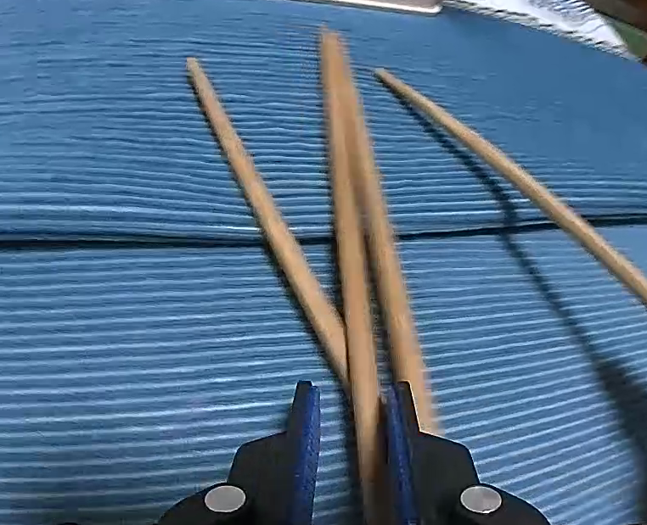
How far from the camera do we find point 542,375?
16.4 centimetres

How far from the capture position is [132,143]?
16.7cm

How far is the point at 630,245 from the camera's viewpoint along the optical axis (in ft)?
0.727

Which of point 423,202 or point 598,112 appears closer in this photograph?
point 423,202

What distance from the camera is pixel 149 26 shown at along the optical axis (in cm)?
21.4

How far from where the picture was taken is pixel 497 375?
16.0 cm

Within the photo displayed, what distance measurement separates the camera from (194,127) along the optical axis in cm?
17.9

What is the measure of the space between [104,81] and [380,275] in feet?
0.424

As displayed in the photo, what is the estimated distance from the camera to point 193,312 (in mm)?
146

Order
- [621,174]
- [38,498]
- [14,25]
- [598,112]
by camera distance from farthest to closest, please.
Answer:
1. [598,112]
2. [621,174]
3. [14,25]
4. [38,498]

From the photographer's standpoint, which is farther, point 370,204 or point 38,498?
point 370,204

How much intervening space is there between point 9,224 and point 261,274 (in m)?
0.080

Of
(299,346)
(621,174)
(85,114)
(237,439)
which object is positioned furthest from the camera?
(621,174)

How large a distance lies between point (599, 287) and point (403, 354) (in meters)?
0.109

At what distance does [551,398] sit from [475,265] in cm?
5.5

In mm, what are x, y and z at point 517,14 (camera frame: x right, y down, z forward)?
(143, -187, 343)

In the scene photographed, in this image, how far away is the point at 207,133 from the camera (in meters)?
0.179

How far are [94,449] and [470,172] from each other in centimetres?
16.8

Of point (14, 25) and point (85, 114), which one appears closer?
point (85, 114)

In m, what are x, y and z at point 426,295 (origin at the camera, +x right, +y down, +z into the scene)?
(0.034, 0.011, 0.171)

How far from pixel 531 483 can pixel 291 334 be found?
85mm

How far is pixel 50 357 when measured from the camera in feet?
0.414

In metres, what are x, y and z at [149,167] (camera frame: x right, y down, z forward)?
(-0.057, -0.031, 0.162)
